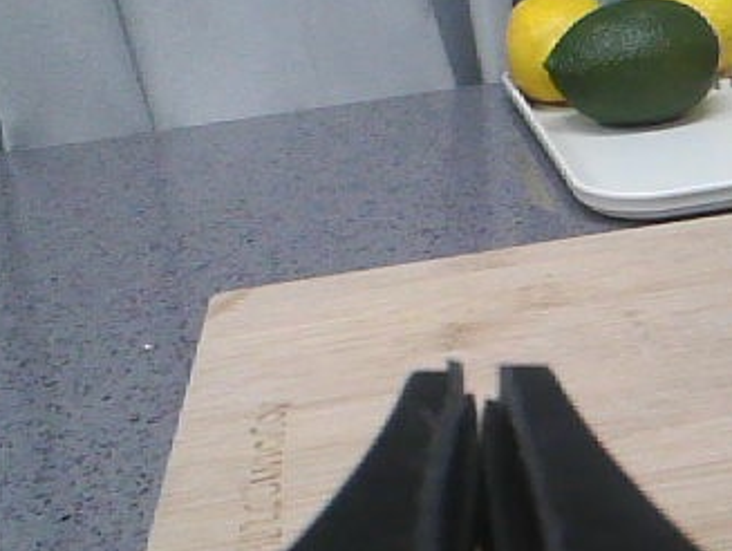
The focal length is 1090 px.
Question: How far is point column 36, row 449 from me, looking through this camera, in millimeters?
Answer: approximately 346 mm

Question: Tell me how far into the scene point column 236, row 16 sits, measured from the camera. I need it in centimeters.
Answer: approximately 66.9 cm

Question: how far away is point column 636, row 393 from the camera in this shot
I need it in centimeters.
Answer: approximately 28.5 cm

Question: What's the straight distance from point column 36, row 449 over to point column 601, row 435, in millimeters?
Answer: approximately 173 mm

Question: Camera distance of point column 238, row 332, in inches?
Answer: approximately 14.1 in

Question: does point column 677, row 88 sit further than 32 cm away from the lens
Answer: yep

